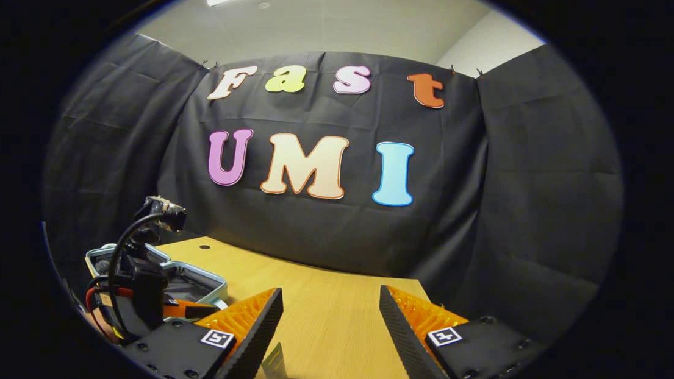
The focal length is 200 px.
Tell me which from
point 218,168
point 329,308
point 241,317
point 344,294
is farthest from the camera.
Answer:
point 218,168

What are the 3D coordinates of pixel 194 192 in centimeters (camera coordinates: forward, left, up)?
(80.3, 73.7, -0.1)

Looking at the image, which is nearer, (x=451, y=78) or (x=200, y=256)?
(x=200, y=256)

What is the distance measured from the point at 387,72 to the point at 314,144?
63.0 centimetres

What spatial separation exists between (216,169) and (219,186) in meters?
0.094

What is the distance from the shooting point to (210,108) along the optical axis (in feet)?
2.745

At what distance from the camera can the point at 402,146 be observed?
0.792 meters

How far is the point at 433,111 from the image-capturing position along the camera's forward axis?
2.650 feet

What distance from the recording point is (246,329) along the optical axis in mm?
74

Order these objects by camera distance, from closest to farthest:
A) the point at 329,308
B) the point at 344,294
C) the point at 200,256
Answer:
the point at 329,308 → the point at 344,294 → the point at 200,256

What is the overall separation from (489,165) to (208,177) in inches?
54.50

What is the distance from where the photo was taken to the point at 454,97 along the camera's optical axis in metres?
0.808

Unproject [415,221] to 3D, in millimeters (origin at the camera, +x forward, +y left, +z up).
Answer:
(754, -331, -148)

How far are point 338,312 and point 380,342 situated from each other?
6.37 inches

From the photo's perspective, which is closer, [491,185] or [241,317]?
[241,317]

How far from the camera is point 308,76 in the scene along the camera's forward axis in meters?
0.865

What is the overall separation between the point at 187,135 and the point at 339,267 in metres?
1.148

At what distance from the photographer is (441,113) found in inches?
31.69

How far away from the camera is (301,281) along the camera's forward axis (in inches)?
23.74

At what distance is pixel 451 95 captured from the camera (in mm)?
814

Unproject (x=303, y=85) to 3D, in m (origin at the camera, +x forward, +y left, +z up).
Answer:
(0.856, 0.169, 0.613)

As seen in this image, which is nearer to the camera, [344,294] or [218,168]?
[344,294]

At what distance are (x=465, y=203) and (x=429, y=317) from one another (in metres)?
0.845
